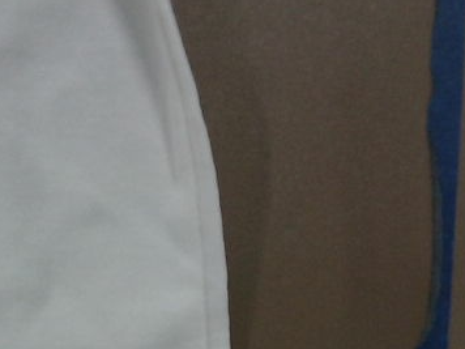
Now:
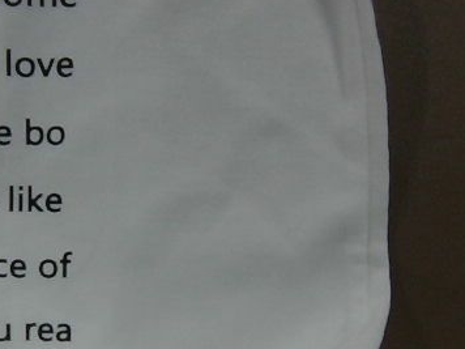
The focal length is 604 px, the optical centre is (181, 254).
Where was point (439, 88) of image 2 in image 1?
[282, 173]
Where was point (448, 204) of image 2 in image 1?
[296, 302]
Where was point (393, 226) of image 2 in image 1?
[236, 328]
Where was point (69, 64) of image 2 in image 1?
out of view
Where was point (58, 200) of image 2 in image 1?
out of view
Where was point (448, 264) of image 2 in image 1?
out of view
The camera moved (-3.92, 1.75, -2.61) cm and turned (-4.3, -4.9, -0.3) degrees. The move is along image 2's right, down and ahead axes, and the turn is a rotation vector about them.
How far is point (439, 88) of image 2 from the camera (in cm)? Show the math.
In image 1: (282, 173)
Lens distortion: small
Corrected for the turn = (282, 173) rotated by (4.3, 4.9, 0.3) degrees = (338, 125)
Parallax in x = 338 - 439 = -101 px
Pixels from centre = 338 - 181 = 157 px
Depth = (focal length · move right - pixels from centre · move ahead) / parallax = (604 · (-3.92) - 157 · (-2.61)) / (-101) = (-2367.68 - (-409.77)) / (-101) = -1957.91 / (-101) = 19.4 cm
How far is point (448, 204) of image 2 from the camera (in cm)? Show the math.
In image 1: (296, 302)
Lens distortion: small
Corrected for the turn = (296, 302) rotated by (4.3, 4.9, 0.3) degrees = (350, 258)
Parallax in x = 350 - 448 = -98 px
Pixels from centre = 350 - 181 = 169 px
Depth = (focal length · move right - pixels from centre · move ahead) / parallax = (604 · (-3.92) - 169 · (-2.61)) / (-98) = (-2367.68 - (-441.09)) / (-98) = -1926.59 / (-98) = 19.7 cm
